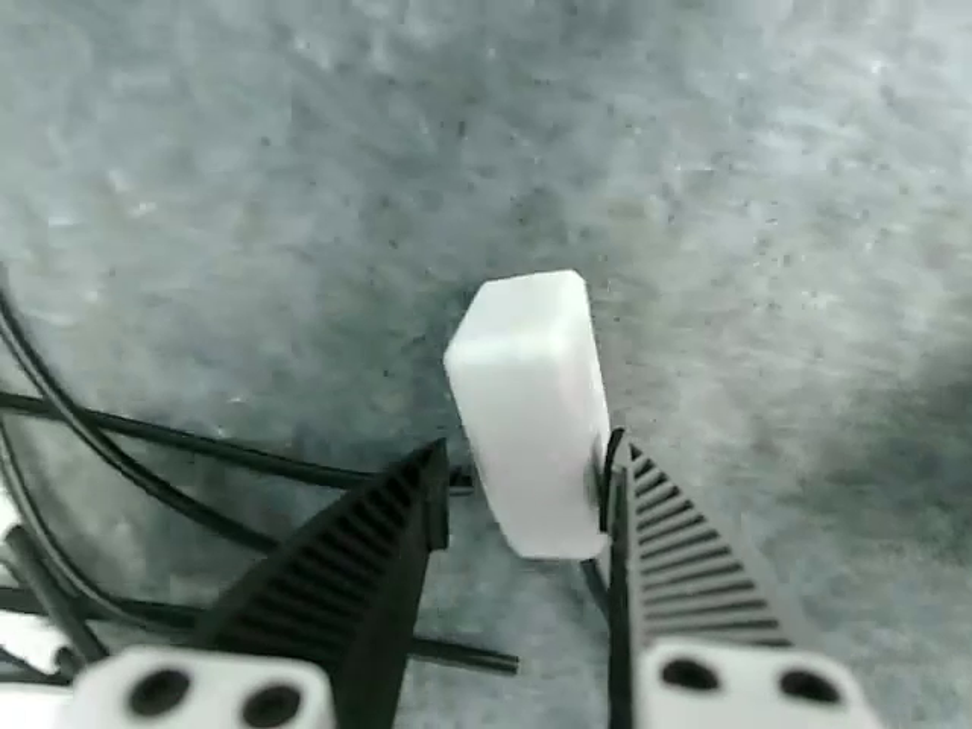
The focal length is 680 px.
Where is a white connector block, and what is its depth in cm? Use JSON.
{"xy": [521, 356], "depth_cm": 10.8}
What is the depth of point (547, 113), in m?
0.123
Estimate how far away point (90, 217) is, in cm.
13.8
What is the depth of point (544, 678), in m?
0.169
